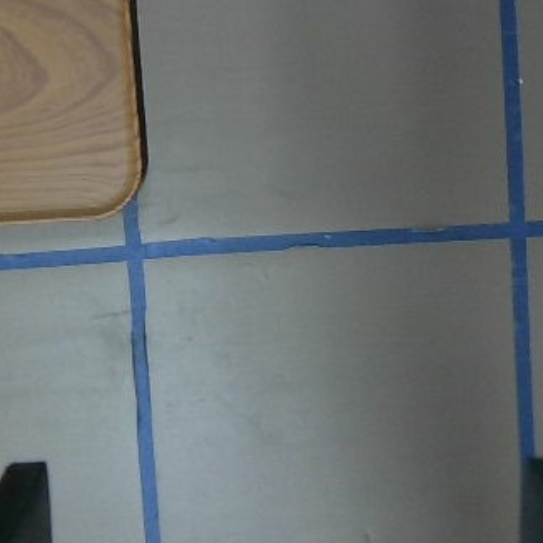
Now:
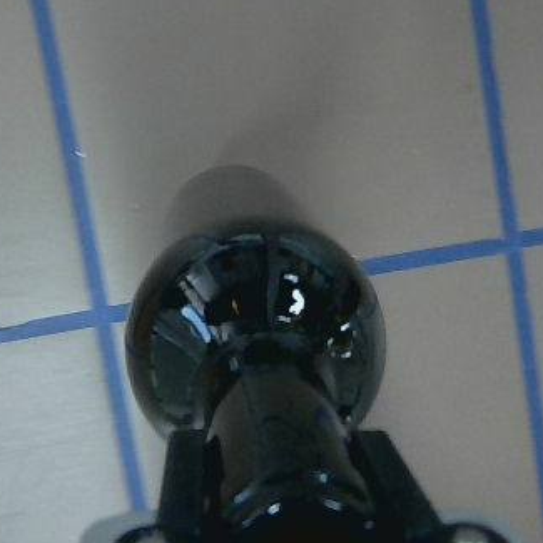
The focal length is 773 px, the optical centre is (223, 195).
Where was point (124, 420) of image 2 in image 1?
[523, 329]
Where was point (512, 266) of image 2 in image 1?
out of view
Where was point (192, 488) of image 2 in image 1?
on the gripper
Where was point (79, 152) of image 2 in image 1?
[518, 80]
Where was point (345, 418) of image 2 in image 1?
out of view
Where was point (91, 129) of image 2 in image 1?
[532, 61]
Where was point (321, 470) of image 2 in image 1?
moved
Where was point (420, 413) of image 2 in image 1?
out of view
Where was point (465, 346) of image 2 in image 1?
out of view
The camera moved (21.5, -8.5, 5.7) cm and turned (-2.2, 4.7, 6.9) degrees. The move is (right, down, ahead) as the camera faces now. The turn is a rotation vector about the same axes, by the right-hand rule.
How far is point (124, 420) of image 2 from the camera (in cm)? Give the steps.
In image 1: (523, 329)
Lens distortion: small
Without the rotation = (523, 329) rotated by (2.2, -4.7, -6.9) degrees = (463, 263)
Disparity in x = 463 − 124 = 339 px
Pixels from centre = 463 − 223 = 240 px
Depth = (focal length × move right − pixels from centre × move ahead) / disparity = (773 × 21.5 − 240 × 5.7) / 339 = (16619.5 − 1368) / 339 = 15251.5 / 339 = 45.0 cm
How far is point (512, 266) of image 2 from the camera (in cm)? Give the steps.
In image 1: out of view, so can't triangulate
Depth ≈ 45.3 cm
